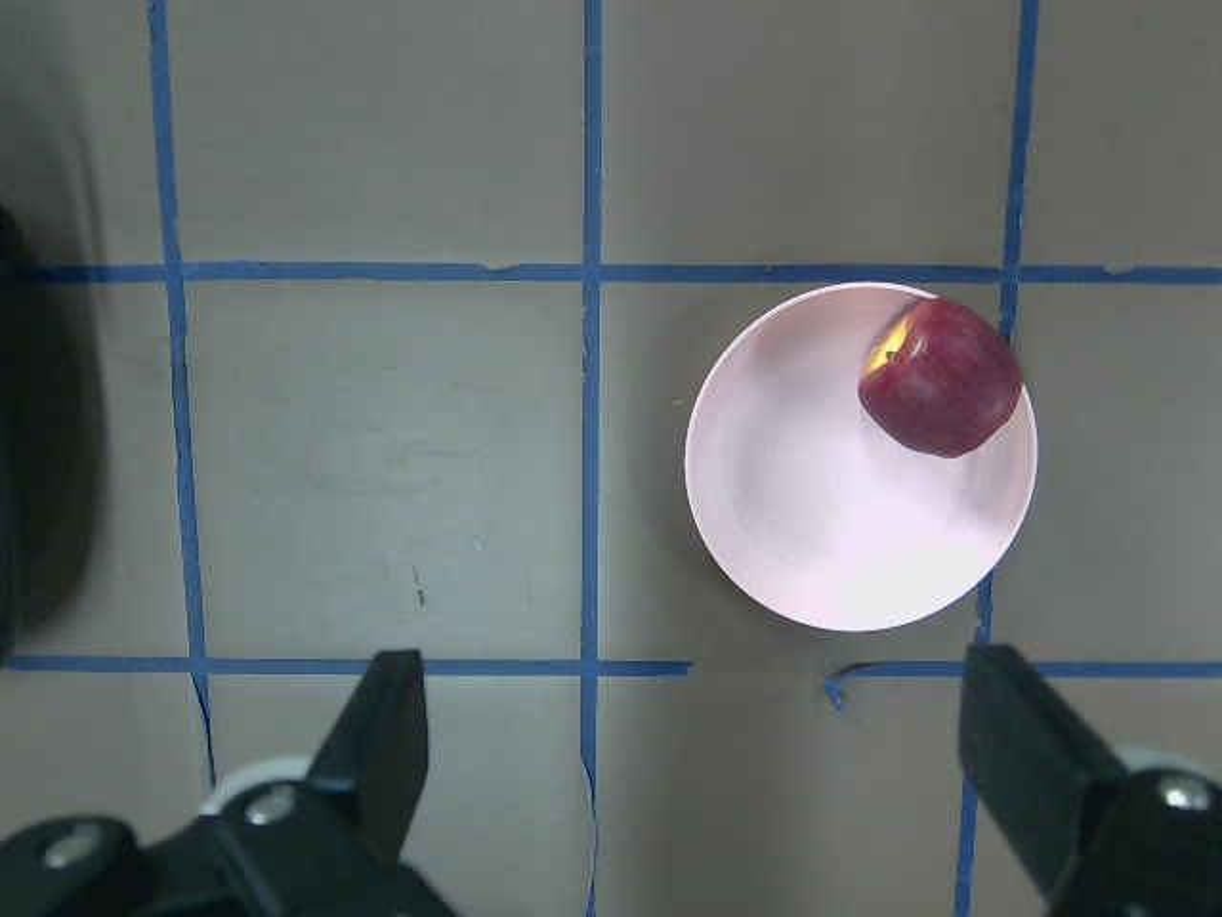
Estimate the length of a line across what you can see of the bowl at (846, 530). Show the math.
Actual span ≈ 19.6 cm
Opposite edges: (735, 338), (976, 584)
Span in pixels = √((976 - 735)² + (584 - 338)²) = 344 px
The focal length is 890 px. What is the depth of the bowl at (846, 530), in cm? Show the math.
Depth = focal length × actual span / span in pixels = 890 × 19.6 / 344 = 50.7 cm
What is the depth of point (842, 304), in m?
0.493
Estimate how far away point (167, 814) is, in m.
0.558
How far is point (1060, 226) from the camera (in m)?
0.505
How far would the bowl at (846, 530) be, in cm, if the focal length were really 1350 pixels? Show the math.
Depth = focal length × actual span / span in pixels = 1350 × 19.6 / 344 = 76.9 cm
